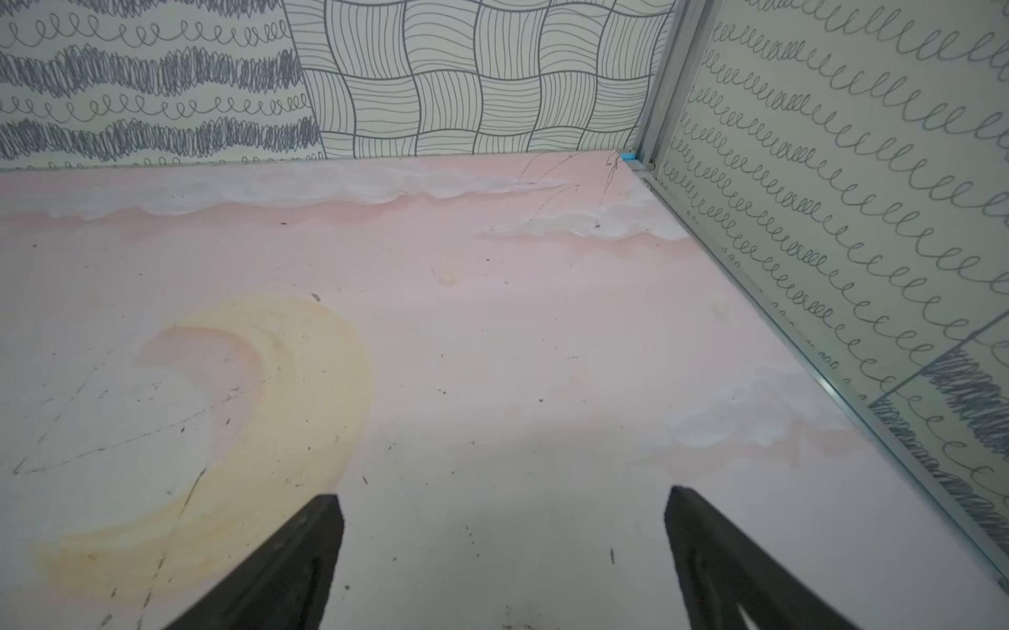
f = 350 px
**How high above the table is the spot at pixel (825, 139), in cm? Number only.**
7.9

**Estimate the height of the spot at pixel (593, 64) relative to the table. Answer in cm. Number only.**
7.6

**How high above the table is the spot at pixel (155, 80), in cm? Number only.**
5.9

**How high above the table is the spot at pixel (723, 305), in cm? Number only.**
0.0

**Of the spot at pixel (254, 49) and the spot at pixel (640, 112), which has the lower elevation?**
spot at pixel (640, 112)

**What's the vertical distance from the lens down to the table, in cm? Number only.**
17.7

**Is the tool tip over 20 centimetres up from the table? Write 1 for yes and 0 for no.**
0

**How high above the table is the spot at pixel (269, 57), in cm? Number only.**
7.8

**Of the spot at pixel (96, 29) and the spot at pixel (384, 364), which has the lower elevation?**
spot at pixel (384, 364)

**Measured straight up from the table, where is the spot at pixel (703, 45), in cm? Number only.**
10.2

